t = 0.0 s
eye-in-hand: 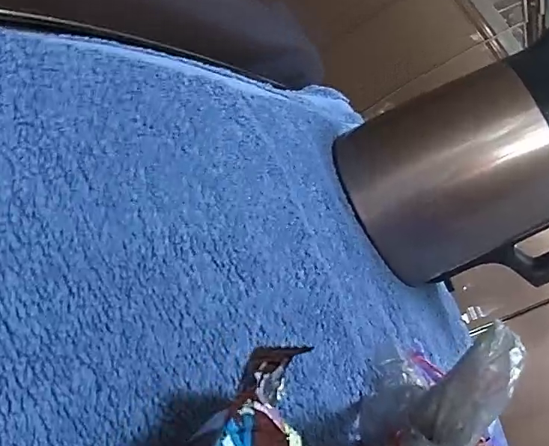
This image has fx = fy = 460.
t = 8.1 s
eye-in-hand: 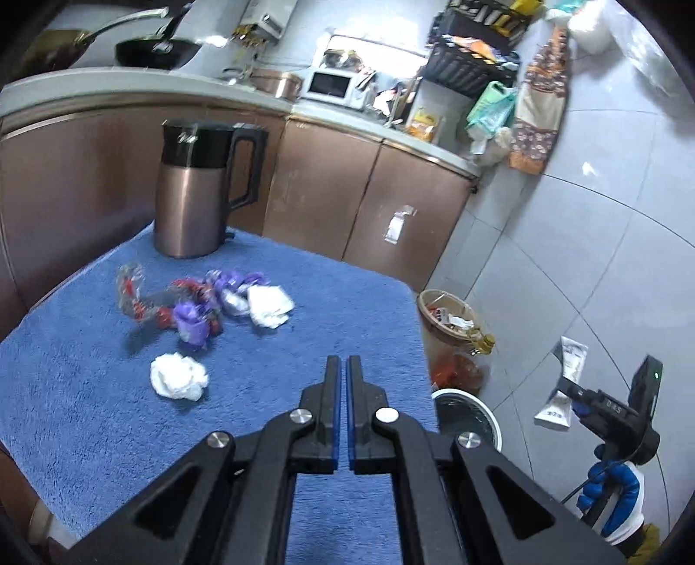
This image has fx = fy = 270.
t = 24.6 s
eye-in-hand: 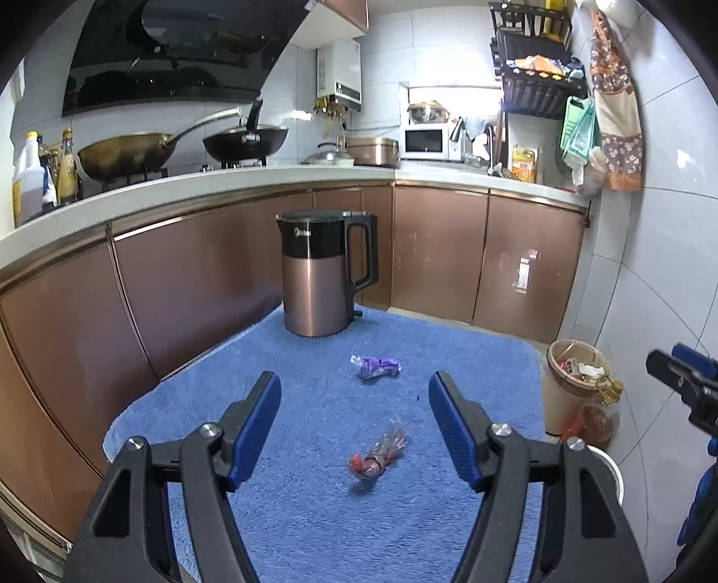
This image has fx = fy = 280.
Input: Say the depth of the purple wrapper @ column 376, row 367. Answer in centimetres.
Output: about 43.0 cm
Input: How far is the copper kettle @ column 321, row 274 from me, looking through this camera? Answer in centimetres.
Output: about 51.3 cm
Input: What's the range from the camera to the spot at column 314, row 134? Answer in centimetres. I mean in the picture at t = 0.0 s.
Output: about 35.5 cm
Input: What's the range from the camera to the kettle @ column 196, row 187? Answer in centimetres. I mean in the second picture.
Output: about 36.8 cm
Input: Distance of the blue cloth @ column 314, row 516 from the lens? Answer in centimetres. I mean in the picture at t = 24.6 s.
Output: about 22.3 cm
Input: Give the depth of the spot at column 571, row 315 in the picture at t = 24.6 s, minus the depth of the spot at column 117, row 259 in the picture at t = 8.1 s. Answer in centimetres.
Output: 56.5 cm
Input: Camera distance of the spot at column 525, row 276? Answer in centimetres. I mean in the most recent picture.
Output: about 106.2 cm
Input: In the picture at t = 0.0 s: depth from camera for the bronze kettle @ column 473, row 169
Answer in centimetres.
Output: about 30.5 cm
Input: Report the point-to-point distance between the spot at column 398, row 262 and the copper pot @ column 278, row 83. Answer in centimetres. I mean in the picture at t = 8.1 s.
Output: about 121.3 cm
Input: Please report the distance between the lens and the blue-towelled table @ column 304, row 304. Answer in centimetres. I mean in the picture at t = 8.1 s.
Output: about 41.7 cm
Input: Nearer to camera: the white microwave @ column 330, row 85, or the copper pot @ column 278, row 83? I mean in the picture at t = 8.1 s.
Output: the copper pot
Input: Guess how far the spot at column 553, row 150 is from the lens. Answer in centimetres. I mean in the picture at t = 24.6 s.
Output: about 111.0 cm
